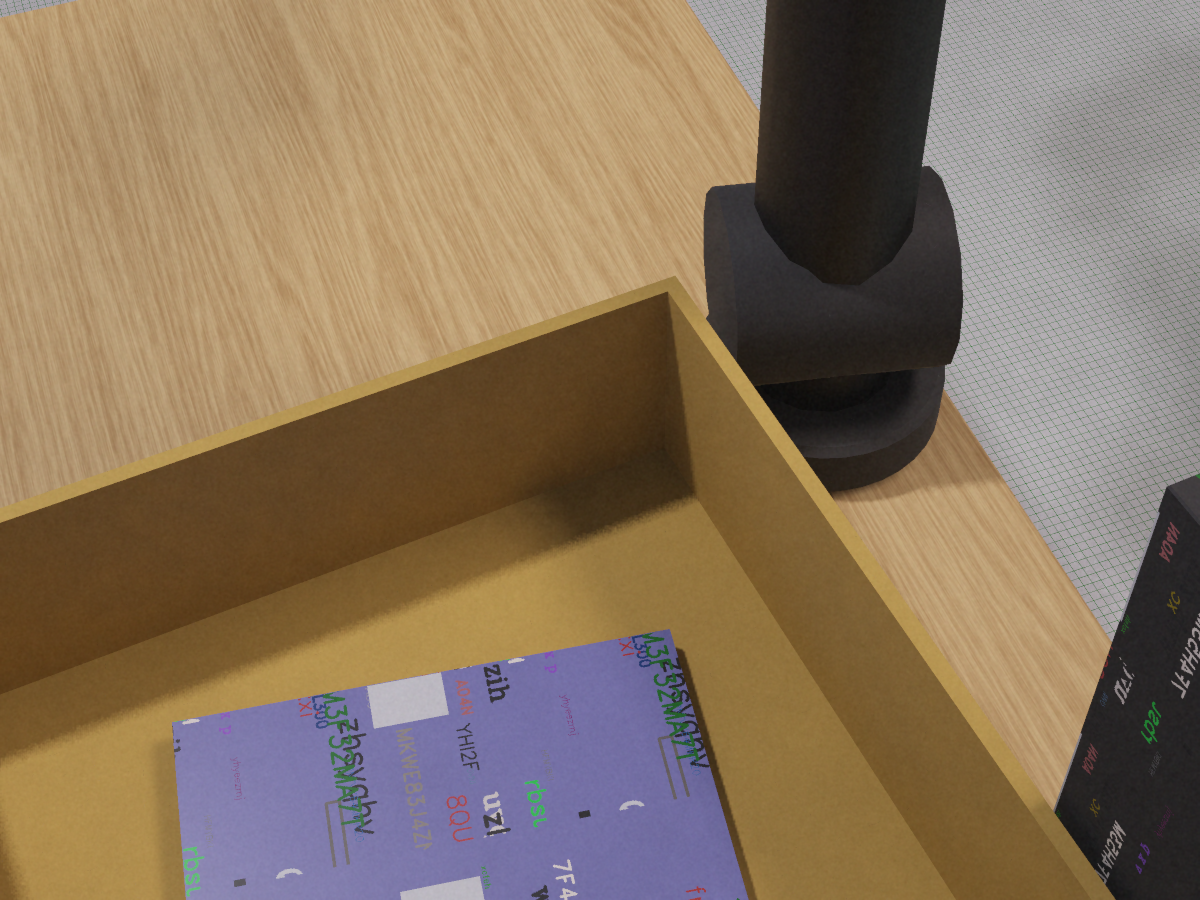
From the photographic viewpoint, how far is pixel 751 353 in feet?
2.955

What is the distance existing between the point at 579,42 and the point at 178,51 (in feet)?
0.855

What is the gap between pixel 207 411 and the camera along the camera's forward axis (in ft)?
3.317

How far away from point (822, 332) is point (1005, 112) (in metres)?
1.280

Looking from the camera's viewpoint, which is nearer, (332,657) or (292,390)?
(332,657)

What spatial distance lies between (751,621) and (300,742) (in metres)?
0.225

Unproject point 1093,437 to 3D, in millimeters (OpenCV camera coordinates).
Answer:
(471, -12, 1780)

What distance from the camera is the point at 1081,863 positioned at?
700mm

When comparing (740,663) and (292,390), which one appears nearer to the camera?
(740,663)

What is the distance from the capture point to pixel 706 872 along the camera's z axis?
81.2 cm

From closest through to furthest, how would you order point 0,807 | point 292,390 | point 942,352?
point 0,807 → point 942,352 → point 292,390

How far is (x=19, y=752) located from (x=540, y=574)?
0.858 feet

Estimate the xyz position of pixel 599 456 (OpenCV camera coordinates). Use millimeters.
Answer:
(0, 3, 967)

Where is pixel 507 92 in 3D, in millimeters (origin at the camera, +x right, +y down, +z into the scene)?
(-59, -226, 1181)

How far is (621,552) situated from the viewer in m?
0.942

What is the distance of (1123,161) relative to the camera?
2032 mm

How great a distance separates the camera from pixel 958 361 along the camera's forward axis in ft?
6.056

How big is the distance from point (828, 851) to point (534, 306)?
372mm

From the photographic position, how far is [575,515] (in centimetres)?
95.8

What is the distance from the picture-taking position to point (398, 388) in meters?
0.862

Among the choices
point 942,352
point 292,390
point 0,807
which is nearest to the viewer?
point 0,807

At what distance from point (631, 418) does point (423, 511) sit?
116mm
